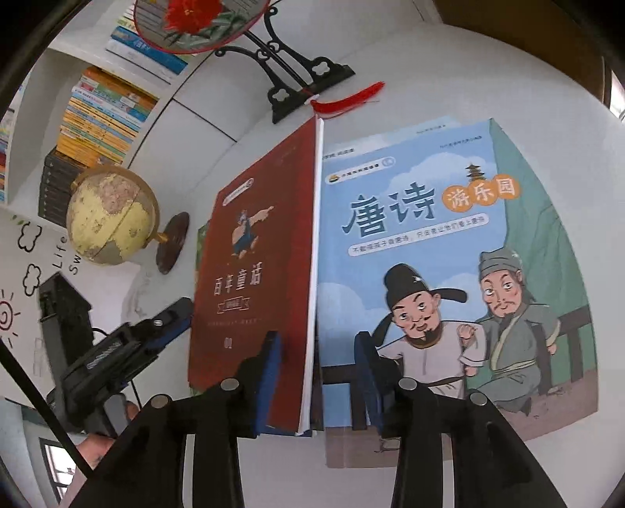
[request] does the point at (214, 100) sit closer to the lens than the point at (219, 196) does
True or false?
[reply] false
[request] Which has the larger depth value, the point at (134, 183) or the point at (209, 120)?
[reply] the point at (209, 120)
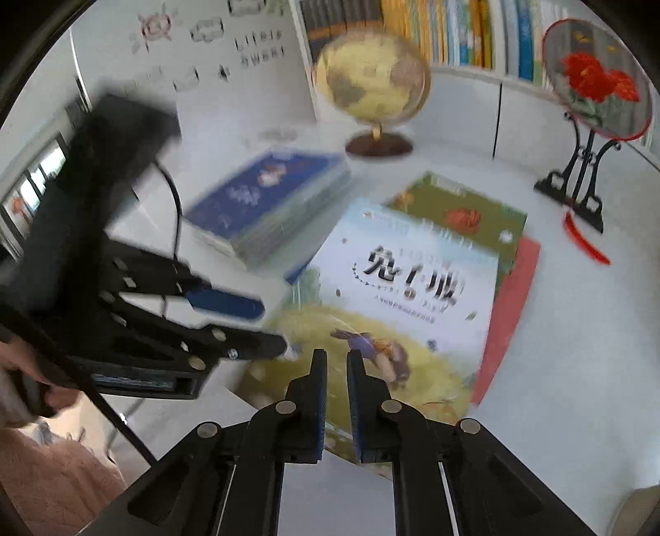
[request] does the point at (456, 158) sit closer to the lens than the point at (193, 196) does
True or false?
[reply] true
[request] Which has the larger depth value, the point at (522, 297) or the point at (496, 382)?
[reply] the point at (522, 297)
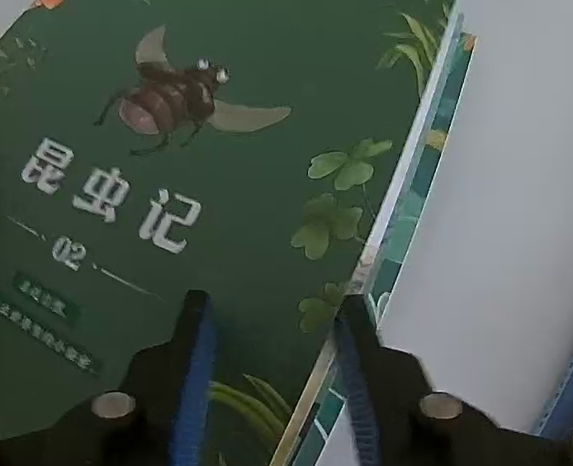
[request] Which has the larger depth value, the point at (134, 463) or the point at (56, 89)?
[reply] the point at (56, 89)
